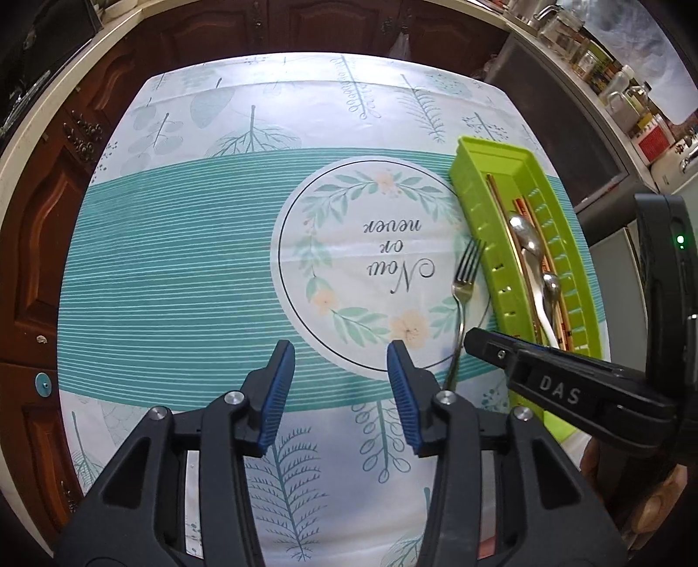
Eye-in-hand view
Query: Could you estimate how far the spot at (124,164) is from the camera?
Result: 21.5 cm.
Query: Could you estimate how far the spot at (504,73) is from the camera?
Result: 56.7 cm.
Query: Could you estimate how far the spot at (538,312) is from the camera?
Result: 19.9 cm.
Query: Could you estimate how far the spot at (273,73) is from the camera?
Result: 28.6 cm.
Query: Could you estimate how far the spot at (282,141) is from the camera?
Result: 24.4 cm.
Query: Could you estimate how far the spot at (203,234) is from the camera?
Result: 20.3 cm.
